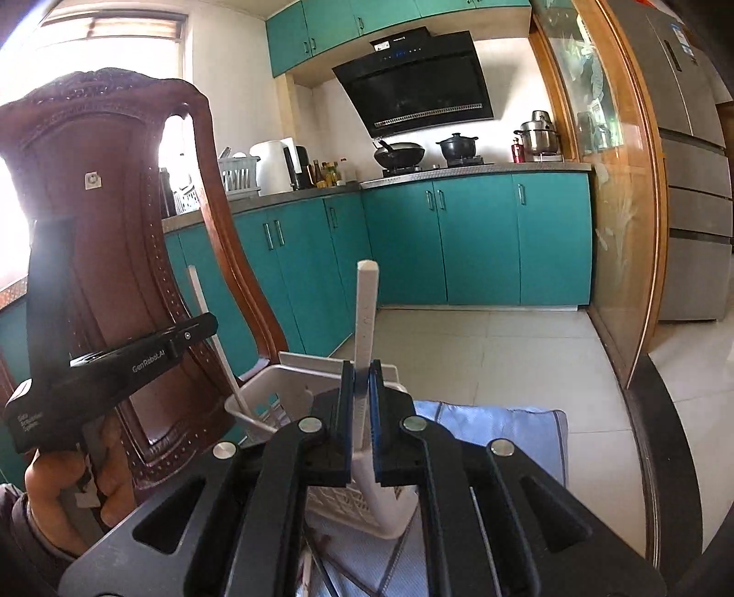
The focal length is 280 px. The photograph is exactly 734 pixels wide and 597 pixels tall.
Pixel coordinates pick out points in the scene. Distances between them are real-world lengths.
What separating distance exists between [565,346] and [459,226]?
800mm

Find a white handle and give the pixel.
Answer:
[367, 312]

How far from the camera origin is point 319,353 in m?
1.234

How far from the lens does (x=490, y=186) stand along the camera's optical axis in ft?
3.990

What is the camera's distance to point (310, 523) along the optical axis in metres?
0.225

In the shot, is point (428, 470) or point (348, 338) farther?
point (348, 338)

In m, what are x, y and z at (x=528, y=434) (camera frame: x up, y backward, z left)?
(-0.162, -0.264, -0.197)

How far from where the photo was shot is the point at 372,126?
171.8cm

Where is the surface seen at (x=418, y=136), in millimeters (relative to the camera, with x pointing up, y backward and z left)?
(1104, -1677, -382)

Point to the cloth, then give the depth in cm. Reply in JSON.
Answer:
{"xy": [499, 427], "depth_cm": 28.9}

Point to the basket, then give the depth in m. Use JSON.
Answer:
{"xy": [257, 394], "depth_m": 0.241}

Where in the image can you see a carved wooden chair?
(106,220)

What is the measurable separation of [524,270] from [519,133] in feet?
2.896

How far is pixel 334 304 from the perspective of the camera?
4.371 feet

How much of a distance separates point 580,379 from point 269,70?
2.555 meters

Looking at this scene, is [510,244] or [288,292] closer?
[288,292]

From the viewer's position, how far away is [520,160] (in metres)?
1.413

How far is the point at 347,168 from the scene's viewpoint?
80.17 inches

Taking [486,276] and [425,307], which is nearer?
[486,276]

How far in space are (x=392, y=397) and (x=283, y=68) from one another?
2200 mm

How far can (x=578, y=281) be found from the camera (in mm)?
1161
